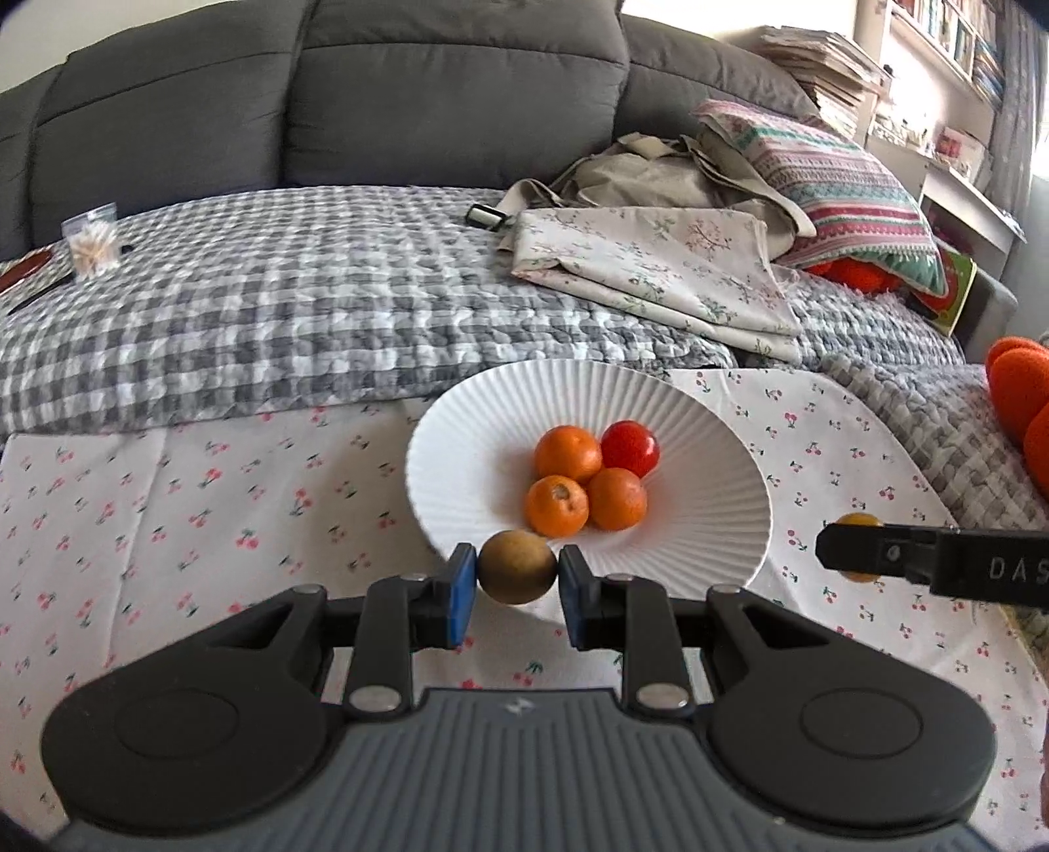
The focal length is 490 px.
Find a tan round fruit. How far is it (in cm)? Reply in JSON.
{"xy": [515, 563], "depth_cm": 14.3}
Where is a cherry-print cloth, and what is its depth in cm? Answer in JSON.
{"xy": [136, 539], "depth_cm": 23.8}
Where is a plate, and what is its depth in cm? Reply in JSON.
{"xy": [705, 531], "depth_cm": 27.2}
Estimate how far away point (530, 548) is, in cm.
14.5
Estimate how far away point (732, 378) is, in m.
0.403
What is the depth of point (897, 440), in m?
0.349
